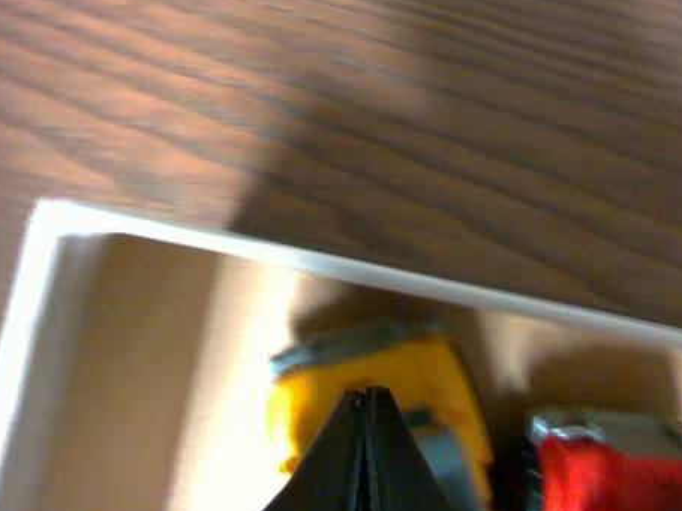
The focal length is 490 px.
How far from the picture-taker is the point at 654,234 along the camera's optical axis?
175 mm

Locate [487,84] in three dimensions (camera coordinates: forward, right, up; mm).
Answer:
(177, 55, 63)

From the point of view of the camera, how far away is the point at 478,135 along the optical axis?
177 millimetres

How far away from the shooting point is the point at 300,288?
17.6cm

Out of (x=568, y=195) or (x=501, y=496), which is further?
(x=568, y=195)

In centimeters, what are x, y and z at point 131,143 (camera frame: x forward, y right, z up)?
(18.0, -7.6, 4.1)

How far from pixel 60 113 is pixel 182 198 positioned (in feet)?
0.179

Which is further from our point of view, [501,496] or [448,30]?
[448,30]

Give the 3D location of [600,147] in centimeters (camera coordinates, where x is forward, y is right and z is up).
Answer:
(17.6, 9.7, 4.0)

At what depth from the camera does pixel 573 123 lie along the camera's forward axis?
176 mm

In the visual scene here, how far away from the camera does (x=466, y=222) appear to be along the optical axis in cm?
17.6

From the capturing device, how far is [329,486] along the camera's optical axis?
0.208 feet

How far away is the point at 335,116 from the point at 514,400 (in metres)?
0.122

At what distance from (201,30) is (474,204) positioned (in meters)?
0.119

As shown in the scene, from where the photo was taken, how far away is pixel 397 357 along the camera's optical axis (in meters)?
0.096

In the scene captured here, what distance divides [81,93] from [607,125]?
0.195 metres

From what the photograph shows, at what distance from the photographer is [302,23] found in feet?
0.585

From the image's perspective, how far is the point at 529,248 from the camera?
0.176 m

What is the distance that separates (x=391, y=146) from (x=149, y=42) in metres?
0.097

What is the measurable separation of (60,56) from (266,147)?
83 mm
